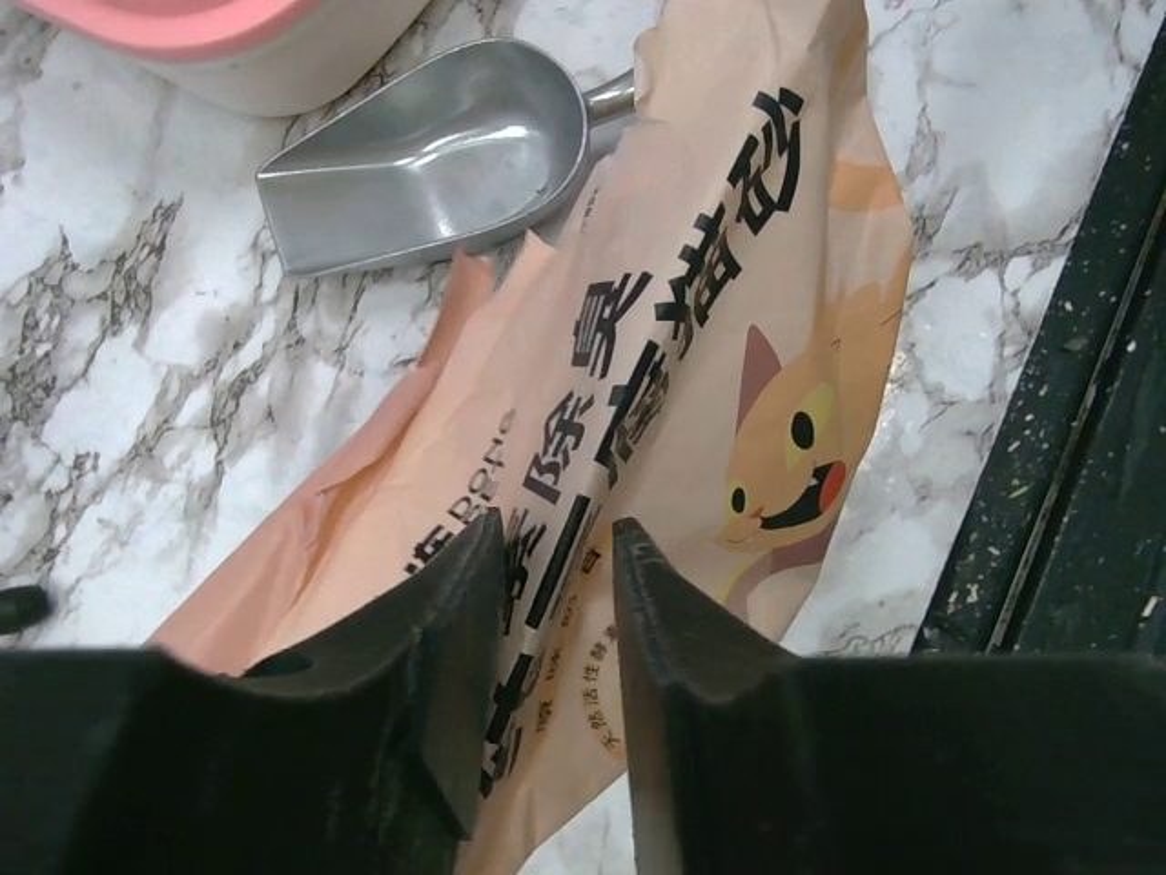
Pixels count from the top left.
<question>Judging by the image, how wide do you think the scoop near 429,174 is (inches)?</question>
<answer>Something like 3.0 inches.</answer>
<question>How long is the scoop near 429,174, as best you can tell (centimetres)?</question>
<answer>My estimate is 13.9 centimetres.</answer>
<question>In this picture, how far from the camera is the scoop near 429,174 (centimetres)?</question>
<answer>I'd say 32.1 centimetres.</answer>
